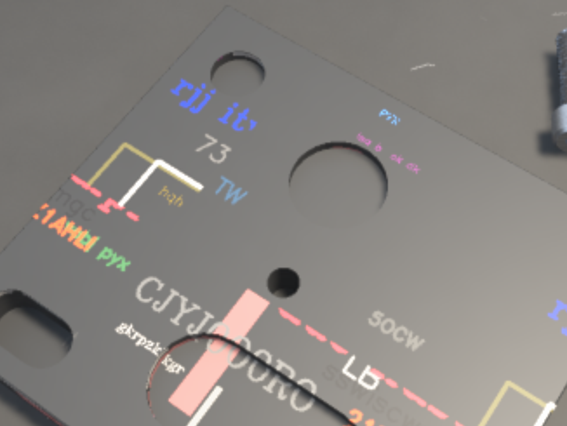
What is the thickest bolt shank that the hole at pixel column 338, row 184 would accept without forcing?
around 2.6 centimetres
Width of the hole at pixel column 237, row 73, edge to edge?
around 1.5 centimetres
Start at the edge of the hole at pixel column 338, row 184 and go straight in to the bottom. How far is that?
around 0.4 centimetres
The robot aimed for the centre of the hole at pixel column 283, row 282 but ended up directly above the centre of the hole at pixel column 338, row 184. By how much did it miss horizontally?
around 3.1 centimetres
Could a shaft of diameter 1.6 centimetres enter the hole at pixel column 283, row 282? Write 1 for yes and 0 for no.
0
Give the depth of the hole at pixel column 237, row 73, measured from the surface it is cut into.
around 0.4 centimetres
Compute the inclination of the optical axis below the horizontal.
around 63 deg
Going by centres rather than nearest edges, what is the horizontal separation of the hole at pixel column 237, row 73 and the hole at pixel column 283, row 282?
around 6.5 centimetres
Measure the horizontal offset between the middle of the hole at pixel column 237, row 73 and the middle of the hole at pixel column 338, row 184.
around 4.5 centimetres
